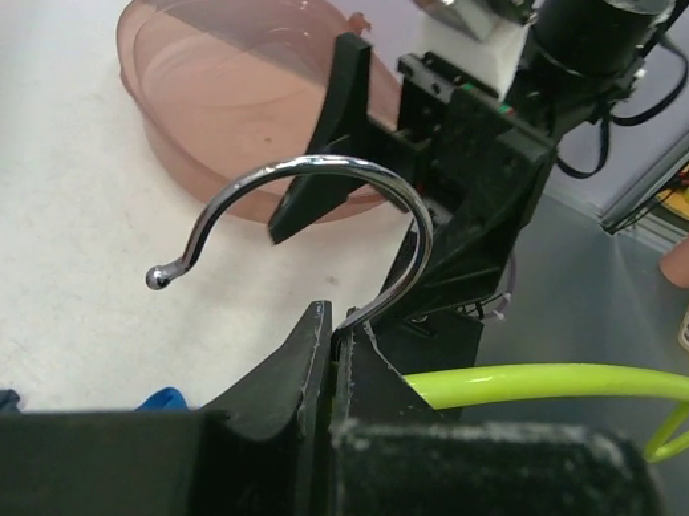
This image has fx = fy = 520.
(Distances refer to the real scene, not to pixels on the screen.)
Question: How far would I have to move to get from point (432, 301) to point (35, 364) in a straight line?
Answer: approximately 0.398m

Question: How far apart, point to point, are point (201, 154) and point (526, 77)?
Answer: approximately 0.492m

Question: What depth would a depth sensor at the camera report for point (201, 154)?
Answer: approximately 0.684m

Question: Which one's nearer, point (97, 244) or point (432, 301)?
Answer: point (432, 301)

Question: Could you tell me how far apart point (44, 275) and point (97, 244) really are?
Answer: approximately 0.061m

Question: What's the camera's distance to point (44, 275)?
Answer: approximately 0.536m

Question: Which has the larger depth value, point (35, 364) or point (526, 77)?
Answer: point (35, 364)

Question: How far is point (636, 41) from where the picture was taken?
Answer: approximately 0.254m

